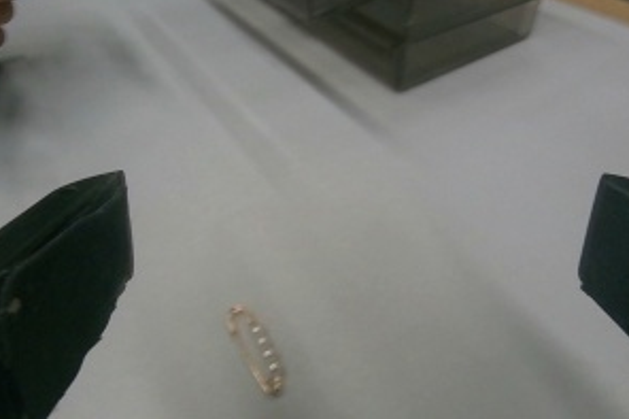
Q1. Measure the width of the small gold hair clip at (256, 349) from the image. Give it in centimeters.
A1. 1.3

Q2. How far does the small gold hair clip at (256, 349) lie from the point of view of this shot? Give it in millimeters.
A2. 178

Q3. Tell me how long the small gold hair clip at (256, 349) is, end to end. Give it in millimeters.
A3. 40

